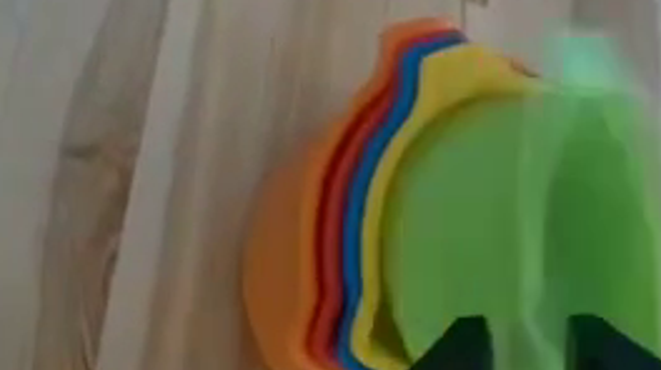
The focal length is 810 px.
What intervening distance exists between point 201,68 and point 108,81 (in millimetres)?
21

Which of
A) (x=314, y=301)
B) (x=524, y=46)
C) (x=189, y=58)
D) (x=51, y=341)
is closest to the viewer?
(x=314, y=301)

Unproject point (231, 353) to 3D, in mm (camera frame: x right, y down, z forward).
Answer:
(-22, 38, 189)

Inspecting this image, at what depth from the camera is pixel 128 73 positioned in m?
0.191

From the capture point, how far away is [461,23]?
23.3 centimetres

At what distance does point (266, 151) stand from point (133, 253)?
0.130 feet

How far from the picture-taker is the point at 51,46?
0.608 ft

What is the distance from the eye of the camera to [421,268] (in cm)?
13.7

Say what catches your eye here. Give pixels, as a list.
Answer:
- green cup [517, 233]

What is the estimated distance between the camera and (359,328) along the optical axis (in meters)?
0.135

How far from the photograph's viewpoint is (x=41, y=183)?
17.9 cm

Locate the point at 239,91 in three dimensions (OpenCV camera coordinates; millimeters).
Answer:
(-21, -22, 201)

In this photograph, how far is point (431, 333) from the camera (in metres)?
0.134

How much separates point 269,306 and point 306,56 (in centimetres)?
6.6

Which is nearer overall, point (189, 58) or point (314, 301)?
point (314, 301)

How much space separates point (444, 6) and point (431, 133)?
9.8 centimetres

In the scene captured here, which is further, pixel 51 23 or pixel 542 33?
pixel 542 33

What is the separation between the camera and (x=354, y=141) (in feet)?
0.480
